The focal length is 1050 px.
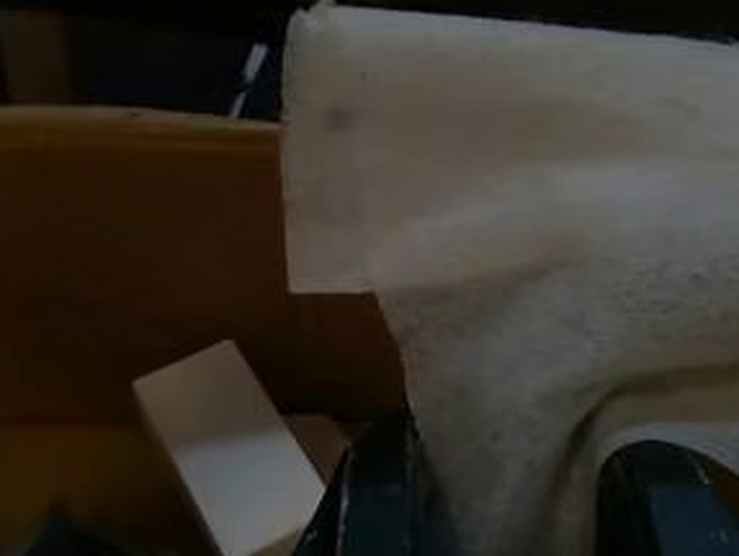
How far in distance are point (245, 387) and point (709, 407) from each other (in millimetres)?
324

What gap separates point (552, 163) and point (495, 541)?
0.122 feet

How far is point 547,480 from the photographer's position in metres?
0.10

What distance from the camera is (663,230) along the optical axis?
0.324 ft

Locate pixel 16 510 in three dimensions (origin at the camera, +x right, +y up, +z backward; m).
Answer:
(-0.146, -0.096, -0.440)

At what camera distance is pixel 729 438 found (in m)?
0.10

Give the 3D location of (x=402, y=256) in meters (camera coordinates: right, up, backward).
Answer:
(0.003, 0.002, -0.103)

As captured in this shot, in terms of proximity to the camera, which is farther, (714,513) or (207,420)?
(207,420)

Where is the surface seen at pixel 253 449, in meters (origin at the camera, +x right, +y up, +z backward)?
(-0.043, -0.064, -0.393)

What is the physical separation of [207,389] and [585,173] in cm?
32.2

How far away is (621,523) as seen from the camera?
0.08m

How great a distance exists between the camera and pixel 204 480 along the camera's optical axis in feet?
1.25

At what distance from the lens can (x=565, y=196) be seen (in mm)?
102

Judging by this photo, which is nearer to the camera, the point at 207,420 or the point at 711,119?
the point at 711,119

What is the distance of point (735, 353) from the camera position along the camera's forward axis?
9.9 centimetres

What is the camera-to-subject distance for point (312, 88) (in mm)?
106

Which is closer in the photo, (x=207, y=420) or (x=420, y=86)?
(x=420, y=86)

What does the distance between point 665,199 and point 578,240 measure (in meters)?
0.01

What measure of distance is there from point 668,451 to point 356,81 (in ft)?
0.16

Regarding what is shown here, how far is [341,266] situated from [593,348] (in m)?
0.03

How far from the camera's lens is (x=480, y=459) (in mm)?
96
